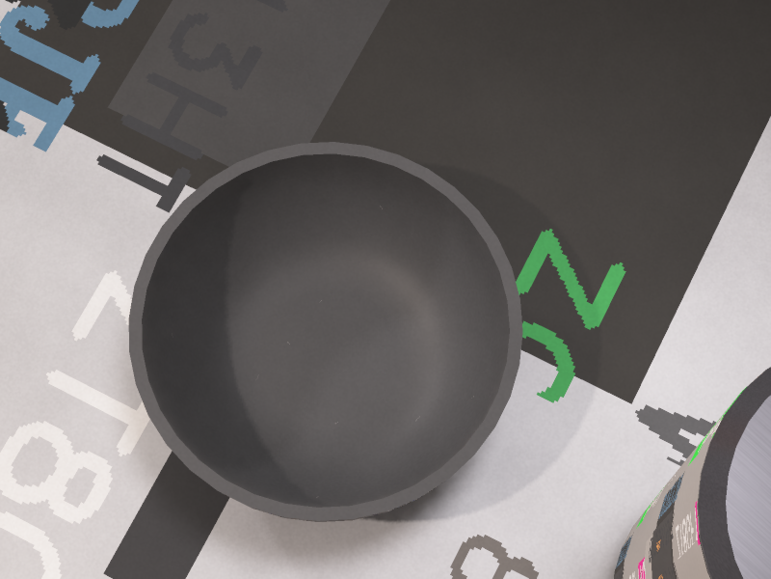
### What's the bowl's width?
Best guess: 90 mm.

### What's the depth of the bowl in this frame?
Looks like 442 mm.

